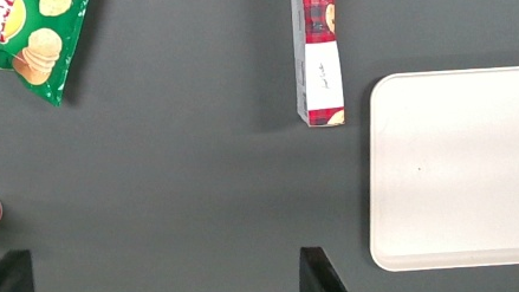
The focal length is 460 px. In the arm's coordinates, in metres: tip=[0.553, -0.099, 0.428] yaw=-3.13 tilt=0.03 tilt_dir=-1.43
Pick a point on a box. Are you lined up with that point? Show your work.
Box: at (316, 13)
Going straight down, the gripper lands at: (186, 100)
Gap right in the picture ≈ 0.140 m
Gap up in the picture ≈ 0.102 m
Picture right, in the arm's axes = (cos(yaw), sin(yaw)) = (cos(-3.13), sin(-3.13)) = (-1.000, -0.012)
Picture up, in the arm's axes = (-sin(yaw), cos(yaw)) = (0.012, -1.000)
Move = gap right × picture right + gap up × picture up = 0.140 × (-1.000, -0.012) + 0.102 × (0.012, -1.000) = (-0.139, -0.104) m
New position = tip + move = (0.553, -0.099) + (-0.139, -0.104) = (0.414, -0.203) m
Length of the move = √((-0.139)² + (-0.104)²) = 0.174 m
Lined up (within 0.02 m)? 0.174 ≥ 0.02, so no
